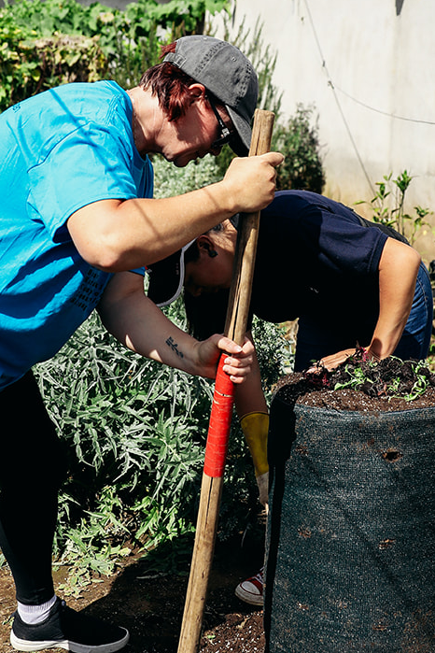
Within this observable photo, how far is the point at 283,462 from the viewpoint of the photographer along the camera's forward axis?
82.5 inches

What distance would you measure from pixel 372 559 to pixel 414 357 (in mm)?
778

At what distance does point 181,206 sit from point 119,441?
5.26 feet

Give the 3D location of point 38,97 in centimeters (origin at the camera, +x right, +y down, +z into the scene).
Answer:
(-39, -51, 186)

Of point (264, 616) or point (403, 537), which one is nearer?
point (403, 537)

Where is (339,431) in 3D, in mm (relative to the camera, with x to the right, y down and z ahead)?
(279, 233, 1962)

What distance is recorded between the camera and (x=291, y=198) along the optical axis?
239cm

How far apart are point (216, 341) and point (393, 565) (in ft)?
2.17

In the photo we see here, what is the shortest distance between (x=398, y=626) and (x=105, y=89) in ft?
4.62

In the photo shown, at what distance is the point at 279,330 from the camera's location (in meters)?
4.01

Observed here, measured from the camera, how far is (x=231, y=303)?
2086 mm

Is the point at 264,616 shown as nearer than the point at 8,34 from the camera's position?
Yes

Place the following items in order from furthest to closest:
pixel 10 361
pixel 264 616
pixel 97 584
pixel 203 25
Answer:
pixel 203 25, pixel 97 584, pixel 264 616, pixel 10 361

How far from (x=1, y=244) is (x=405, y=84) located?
6.05 metres

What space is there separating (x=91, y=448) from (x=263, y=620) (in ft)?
3.08

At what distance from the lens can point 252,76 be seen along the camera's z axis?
6.32ft

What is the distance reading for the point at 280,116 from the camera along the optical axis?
31.3 ft

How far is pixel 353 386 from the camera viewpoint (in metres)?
2.11

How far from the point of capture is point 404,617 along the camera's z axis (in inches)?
81.5

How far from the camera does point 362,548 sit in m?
2.01

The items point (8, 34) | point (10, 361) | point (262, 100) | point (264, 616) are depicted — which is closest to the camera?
point (10, 361)

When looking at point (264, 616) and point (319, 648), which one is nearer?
point (319, 648)

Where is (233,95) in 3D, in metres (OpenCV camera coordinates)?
(0.04, -0.52, 1.87)
